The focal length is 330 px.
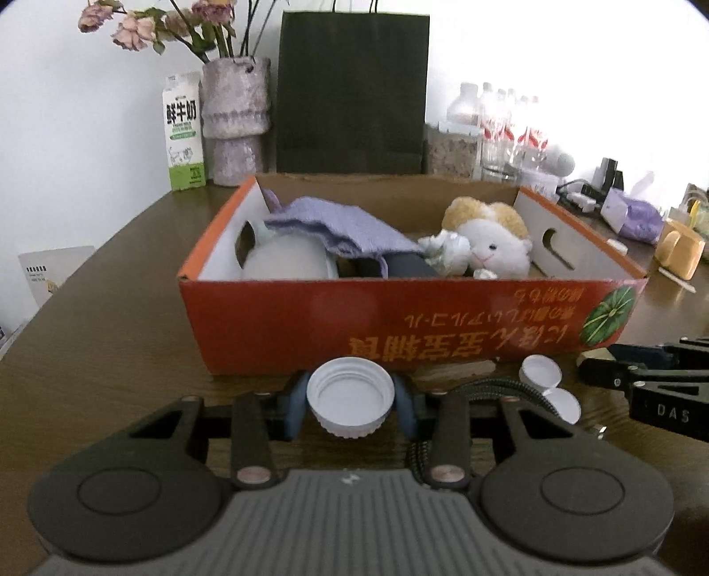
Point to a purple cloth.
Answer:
[341,224]

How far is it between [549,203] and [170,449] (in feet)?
1.296

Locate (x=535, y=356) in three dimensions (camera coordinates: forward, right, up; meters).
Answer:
(0.205, 0.129, -0.042)

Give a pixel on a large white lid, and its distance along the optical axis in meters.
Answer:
(350, 397), 0.128 meters

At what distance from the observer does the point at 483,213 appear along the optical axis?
307 millimetres

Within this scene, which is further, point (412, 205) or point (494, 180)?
point (494, 180)

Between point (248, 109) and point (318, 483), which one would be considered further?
point (248, 109)

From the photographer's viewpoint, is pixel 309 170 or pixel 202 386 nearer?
pixel 202 386

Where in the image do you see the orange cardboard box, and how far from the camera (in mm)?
[399, 330], 181 mm

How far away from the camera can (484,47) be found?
51.2 cm

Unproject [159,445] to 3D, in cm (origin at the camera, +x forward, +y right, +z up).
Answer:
(6.2, -4.5, -3.5)

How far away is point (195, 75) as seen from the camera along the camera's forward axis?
466 millimetres

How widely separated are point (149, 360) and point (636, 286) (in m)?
0.370

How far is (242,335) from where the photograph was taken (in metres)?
0.174

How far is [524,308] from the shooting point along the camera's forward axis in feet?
0.594

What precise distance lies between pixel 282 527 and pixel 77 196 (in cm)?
98.4

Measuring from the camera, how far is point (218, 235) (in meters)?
0.212

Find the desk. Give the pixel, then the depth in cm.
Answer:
(102, 328), 22.9 cm

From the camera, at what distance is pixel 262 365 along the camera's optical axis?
19.1 cm

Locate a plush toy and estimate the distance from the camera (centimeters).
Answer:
(492, 242), 27.4 centimeters

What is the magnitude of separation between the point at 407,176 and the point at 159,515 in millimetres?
375

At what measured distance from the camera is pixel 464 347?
0.196m
